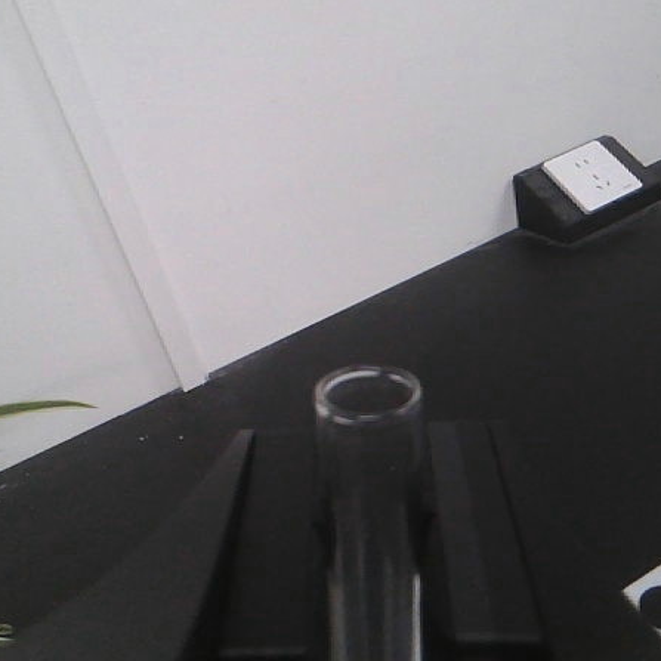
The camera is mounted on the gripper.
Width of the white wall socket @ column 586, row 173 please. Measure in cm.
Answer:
Somewhere near 8.4 cm.
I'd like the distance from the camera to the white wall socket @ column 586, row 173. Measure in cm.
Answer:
It's roughly 85.6 cm from the lens.
